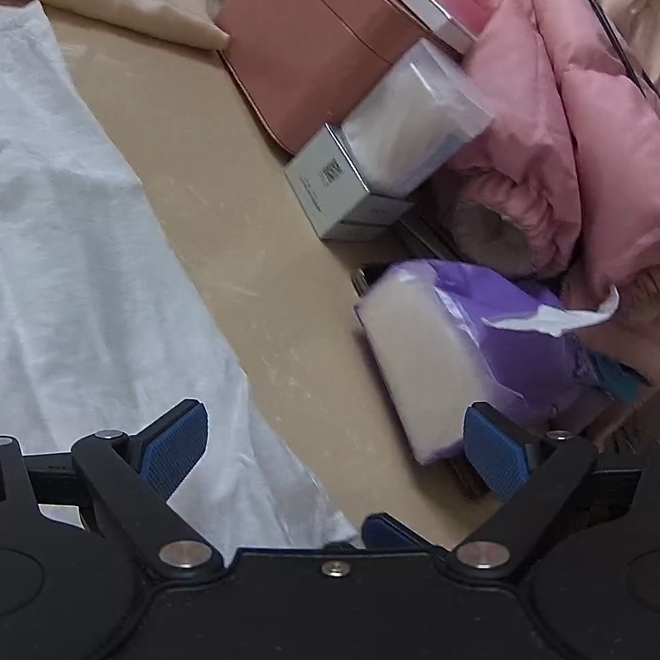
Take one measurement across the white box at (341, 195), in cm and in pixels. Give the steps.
Physical size ≈ 7.6 cm
Endpoints: (299, 152), (379, 234)
Size in the image = √((379 - 299)² + (234 - 152)²) = 115 px
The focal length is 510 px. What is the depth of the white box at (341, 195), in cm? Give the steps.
Distance from the camera = focal length · physical size / size in the image = 510 · 7.6 / 115 = 33.7 cm
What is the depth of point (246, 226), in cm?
27.5
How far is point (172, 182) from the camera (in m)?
0.254
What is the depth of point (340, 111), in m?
0.314
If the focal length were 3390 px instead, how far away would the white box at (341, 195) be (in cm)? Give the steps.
Distance from the camera = focal length · physical size / size in the image = 3390 · 7.6 / 115 = 224.0 cm
